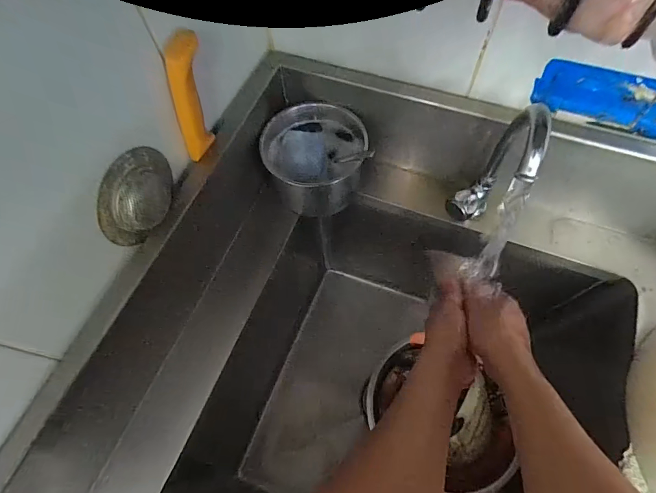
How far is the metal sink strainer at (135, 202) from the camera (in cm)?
40.9
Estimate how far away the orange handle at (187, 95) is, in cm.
42.9
